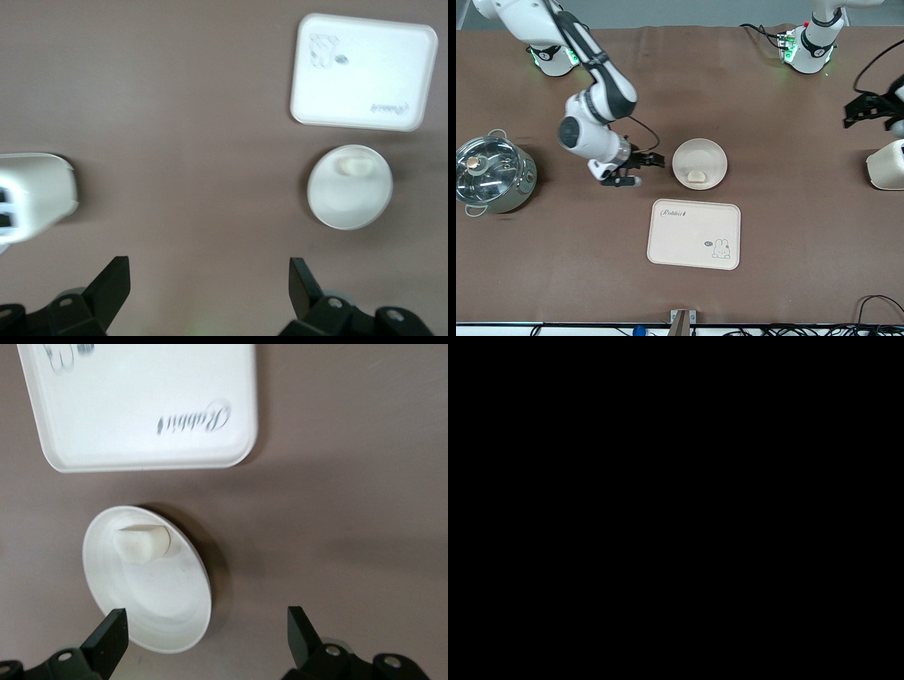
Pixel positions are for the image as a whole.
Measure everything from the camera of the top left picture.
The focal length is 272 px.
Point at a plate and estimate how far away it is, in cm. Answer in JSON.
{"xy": [350, 199], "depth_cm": 64.3}
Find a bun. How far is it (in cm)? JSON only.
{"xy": [353, 165], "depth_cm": 62.4}
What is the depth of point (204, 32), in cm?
54.7
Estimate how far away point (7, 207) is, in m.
0.434
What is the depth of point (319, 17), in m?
0.556
